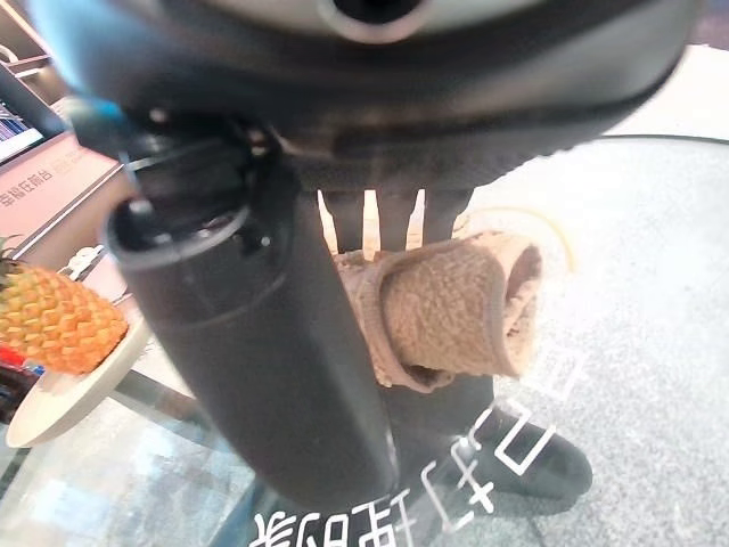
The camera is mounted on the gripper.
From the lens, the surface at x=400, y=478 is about 14.3 cm away.
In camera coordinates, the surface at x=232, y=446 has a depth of 8.2 cm.
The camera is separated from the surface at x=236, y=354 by 6.9 cm.
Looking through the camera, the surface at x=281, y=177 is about 6.3 cm away.
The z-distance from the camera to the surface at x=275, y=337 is 7.0 cm.
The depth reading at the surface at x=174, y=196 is 6.0 cm.
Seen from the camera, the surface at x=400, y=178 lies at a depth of 6.6 cm.
